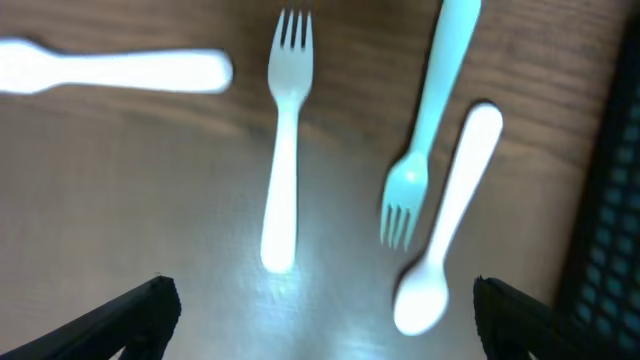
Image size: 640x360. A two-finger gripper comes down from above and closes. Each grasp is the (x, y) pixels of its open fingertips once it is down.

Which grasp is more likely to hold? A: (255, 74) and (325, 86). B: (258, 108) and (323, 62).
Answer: A

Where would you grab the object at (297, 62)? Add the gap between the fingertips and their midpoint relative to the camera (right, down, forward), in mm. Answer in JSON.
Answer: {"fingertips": [[249, 63], [332, 82]], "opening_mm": 51, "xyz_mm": [-19, -65, 196]}

